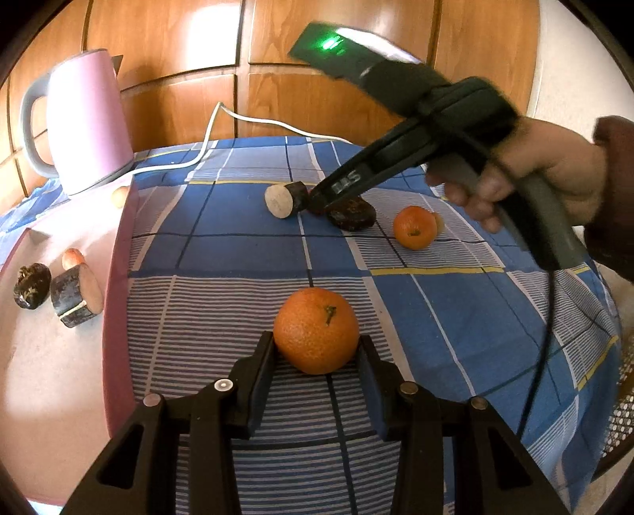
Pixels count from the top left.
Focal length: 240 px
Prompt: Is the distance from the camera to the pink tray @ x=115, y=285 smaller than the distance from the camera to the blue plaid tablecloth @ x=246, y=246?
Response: yes

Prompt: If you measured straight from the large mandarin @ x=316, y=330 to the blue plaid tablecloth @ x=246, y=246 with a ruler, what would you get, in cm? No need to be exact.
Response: 11

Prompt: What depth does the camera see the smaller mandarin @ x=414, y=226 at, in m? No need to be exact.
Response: 0.19

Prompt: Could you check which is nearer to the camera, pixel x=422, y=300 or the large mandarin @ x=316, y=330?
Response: large mandarin @ x=316, y=330

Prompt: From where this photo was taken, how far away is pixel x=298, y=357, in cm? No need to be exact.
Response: 10

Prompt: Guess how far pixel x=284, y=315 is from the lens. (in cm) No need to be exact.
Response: 11

